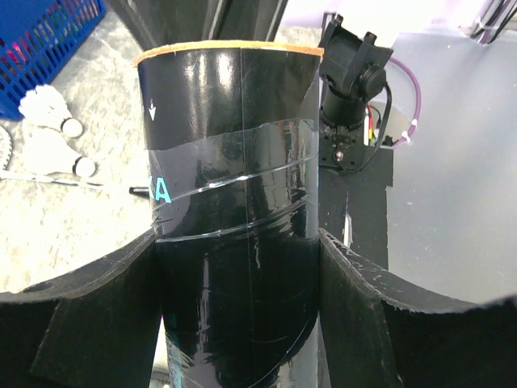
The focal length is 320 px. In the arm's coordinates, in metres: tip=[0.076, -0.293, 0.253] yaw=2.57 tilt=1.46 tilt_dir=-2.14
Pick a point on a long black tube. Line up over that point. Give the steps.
Long black tube: pixel (226, 121)
Going straight down, the gripper lands at: (244, 233)
Gap right in the image ≈ -0.001 m
Gap up in the image ≈ -0.001 m
Image right, in the arm's axes = (cos(yaw), sin(yaw)) = (cos(2.57), sin(2.57)) = (-0.841, 0.541)
Image up, in the arm's axes = (-sin(yaw), cos(yaw)) = (-0.541, -0.841)
Move = gap right · image right + gap up · image up = -0.001 · (-0.841, 0.541) + (-0.001) · (-0.541, -0.841) = (0.001, 0.000) m
Target = tip + move = (0.076, -0.293) + (0.001, 0.000) = (0.077, -0.293) m
Length of the move = √(0.001² + 0.000²) = 0.001 m
Lined up before moving (within 0.02 m)? 0.001 < 0.02, so yes
